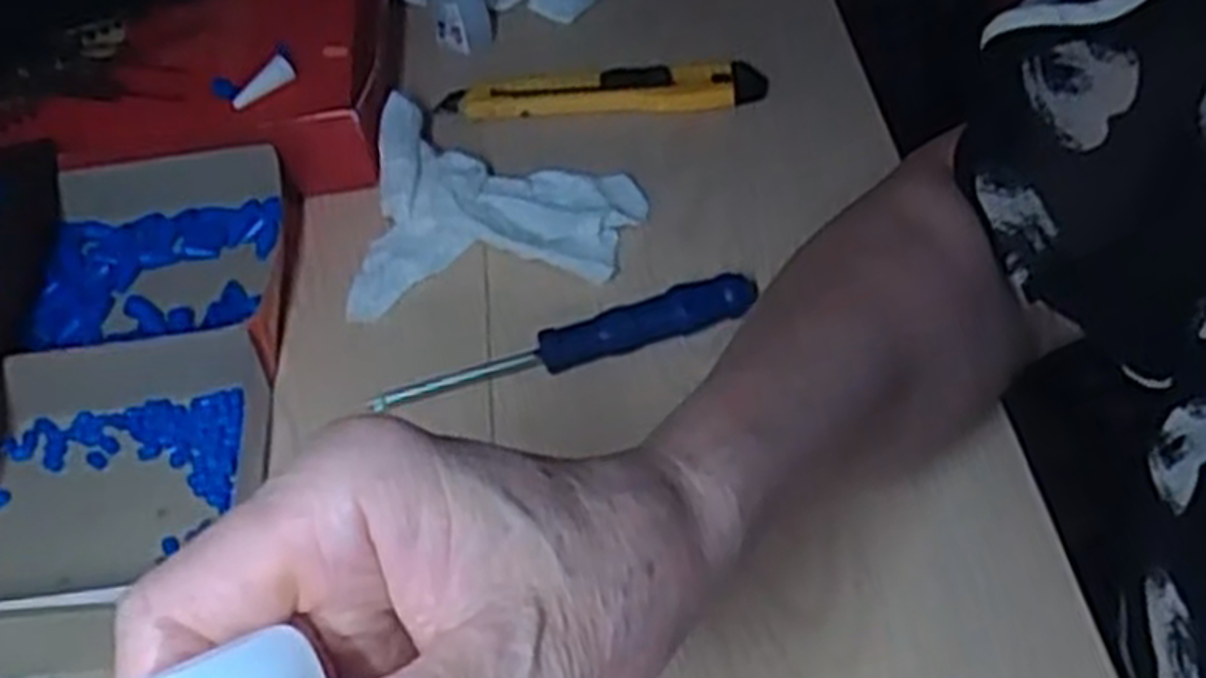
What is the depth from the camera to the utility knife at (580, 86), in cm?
61.3
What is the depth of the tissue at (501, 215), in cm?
54.3
